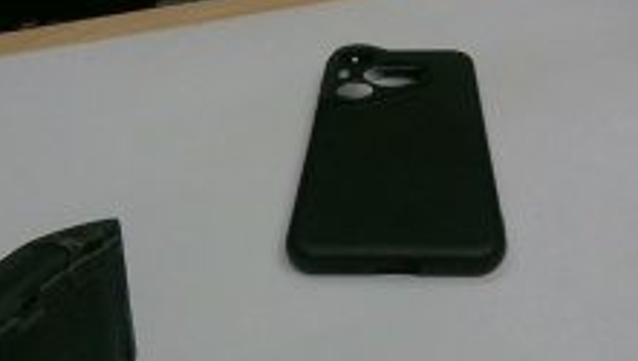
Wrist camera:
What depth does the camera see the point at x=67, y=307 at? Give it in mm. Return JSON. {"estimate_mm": 76}
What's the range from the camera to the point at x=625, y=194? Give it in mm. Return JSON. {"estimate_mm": 242}
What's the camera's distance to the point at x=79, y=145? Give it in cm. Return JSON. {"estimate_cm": 30.4}
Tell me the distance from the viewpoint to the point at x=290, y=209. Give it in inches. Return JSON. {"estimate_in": 9.9}
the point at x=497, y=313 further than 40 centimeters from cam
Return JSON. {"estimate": false}
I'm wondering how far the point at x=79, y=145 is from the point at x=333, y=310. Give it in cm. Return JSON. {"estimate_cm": 16.2}
